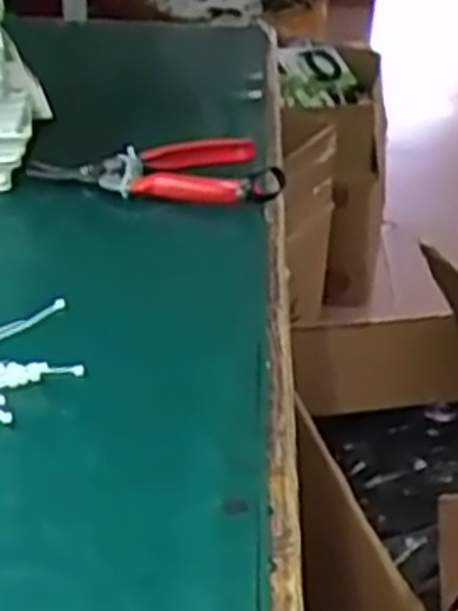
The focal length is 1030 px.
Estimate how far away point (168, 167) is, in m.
0.720
